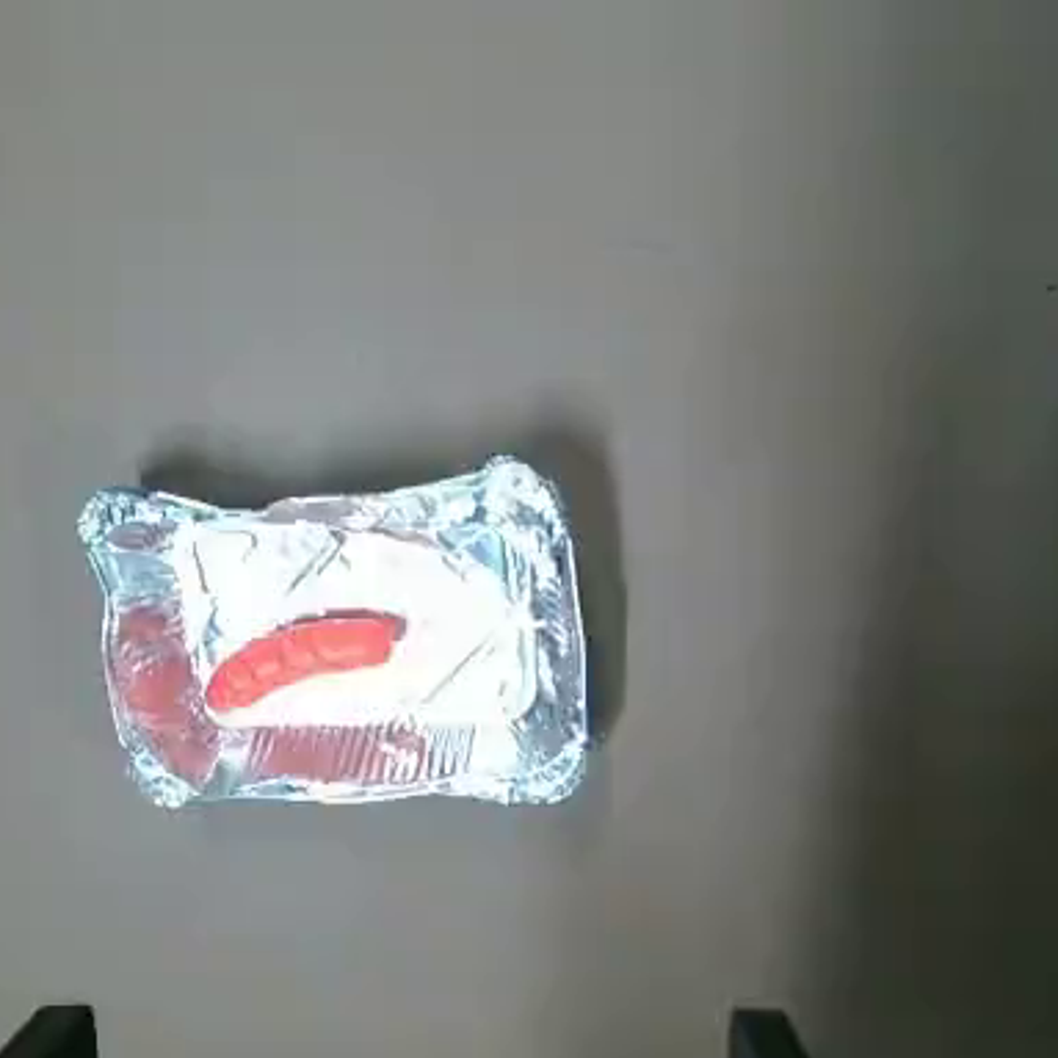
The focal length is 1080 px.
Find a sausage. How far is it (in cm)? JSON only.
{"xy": [308, 658], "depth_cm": 52.3}
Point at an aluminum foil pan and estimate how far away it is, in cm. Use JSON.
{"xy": [542, 749], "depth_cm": 50.1}
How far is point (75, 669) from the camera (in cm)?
55.6
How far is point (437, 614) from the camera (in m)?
0.507
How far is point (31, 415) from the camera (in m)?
0.518
